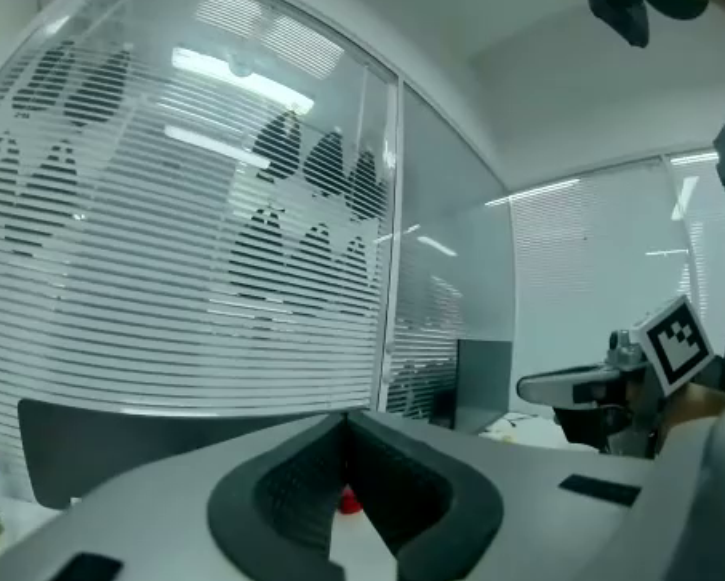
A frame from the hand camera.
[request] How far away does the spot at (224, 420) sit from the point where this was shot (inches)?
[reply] approx. 15.3 inches
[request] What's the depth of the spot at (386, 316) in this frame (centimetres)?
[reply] approx. 73.0 centimetres
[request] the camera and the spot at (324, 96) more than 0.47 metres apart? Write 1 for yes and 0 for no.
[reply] 1
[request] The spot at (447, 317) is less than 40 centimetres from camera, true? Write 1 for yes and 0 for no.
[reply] 0
